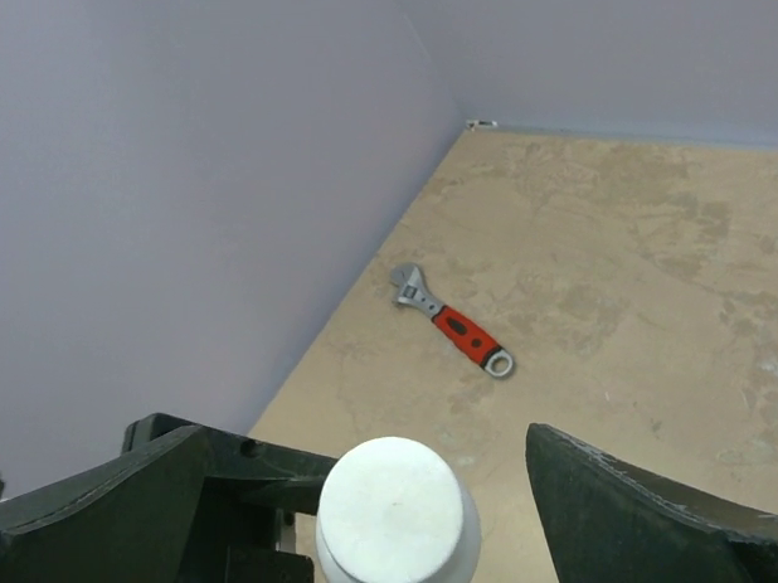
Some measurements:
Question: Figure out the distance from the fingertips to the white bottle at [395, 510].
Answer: 2.4 centimetres

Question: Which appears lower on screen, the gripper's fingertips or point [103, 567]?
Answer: point [103, 567]

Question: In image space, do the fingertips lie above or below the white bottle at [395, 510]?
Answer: above

